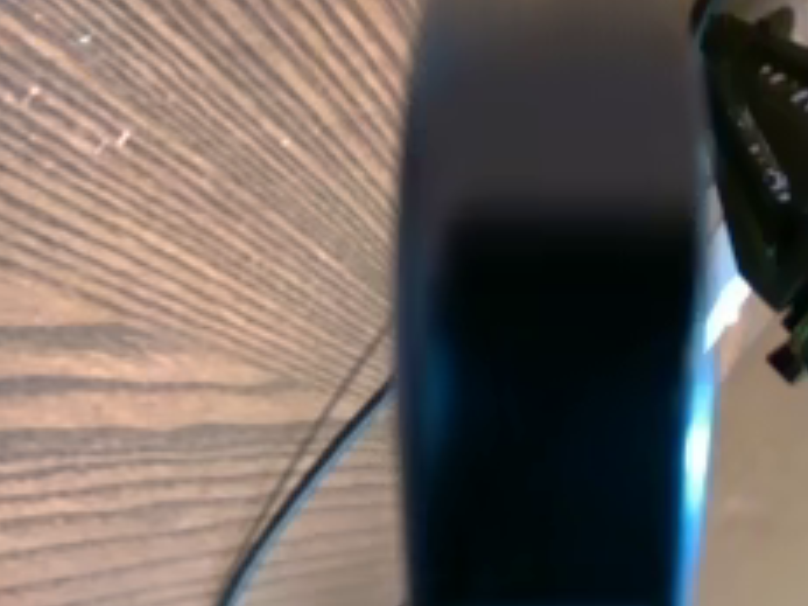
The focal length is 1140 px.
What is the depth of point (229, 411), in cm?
27.3
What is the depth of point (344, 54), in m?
0.221
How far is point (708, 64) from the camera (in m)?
0.365
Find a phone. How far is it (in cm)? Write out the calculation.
Location: (547, 362)
Edges: (400, 401), (708, 401)
Apparent size = 708 - 400 = 308 px
True size ~ 1.3 cm
Depth = focal length * true size / apparent size = 1140 * 1.3 / 308 = 4.8 cm
